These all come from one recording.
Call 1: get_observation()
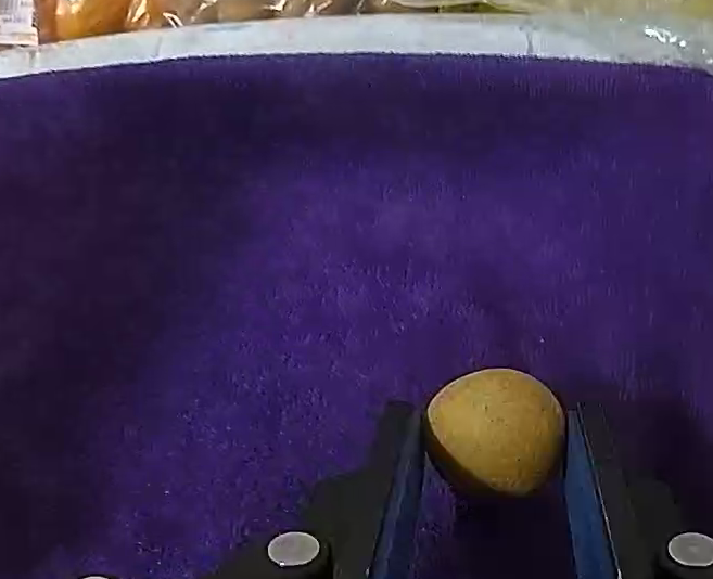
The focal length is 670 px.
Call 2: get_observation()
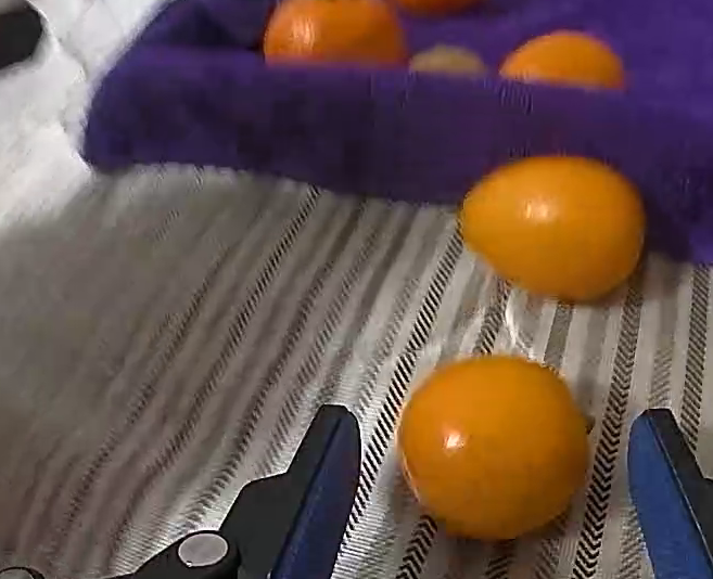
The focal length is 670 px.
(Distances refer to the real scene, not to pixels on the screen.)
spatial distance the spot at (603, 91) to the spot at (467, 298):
5.8 cm
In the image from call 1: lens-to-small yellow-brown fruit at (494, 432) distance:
11.0 cm
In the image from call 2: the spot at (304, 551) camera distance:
8.6 cm
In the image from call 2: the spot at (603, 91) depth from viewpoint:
13.8 cm
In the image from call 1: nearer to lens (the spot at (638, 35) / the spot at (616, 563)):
The spot at (616, 563)
